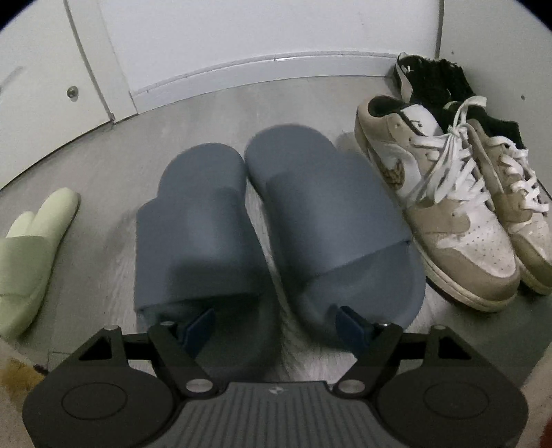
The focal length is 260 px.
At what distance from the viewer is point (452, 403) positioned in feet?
0.129

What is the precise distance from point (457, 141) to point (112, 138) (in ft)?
1.456

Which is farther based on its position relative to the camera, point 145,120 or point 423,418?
point 145,120

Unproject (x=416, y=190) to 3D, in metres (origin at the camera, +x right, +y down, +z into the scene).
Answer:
(0.109, -0.043, 0.183)

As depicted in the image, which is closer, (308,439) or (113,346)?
(308,439)

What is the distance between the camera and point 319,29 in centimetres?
38.2

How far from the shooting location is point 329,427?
0.040 metres

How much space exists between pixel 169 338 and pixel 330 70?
50.8 cm

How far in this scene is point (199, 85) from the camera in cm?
38.5

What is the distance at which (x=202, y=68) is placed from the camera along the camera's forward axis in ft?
1.397

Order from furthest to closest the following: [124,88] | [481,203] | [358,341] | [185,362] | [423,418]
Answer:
[124,88] → [481,203] → [358,341] → [185,362] → [423,418]

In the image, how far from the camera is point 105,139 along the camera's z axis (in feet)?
1.066

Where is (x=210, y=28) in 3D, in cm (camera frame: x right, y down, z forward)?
(-13.8, -43.0, 36.4)

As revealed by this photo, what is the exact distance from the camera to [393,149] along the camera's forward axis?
0.188 meters

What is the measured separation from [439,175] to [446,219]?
0.034 metres

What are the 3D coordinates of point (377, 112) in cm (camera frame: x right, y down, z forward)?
(9.4, -12.7, 21.3)

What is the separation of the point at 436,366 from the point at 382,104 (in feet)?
0.800

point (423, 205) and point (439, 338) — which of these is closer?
point (439, 338)

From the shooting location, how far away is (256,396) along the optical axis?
0.050m

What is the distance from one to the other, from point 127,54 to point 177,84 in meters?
0.170

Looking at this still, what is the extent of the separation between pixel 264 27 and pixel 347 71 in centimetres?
19.0

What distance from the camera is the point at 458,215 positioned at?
160 mm

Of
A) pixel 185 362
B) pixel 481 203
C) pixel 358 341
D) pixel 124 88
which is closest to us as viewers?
pixel 185 362
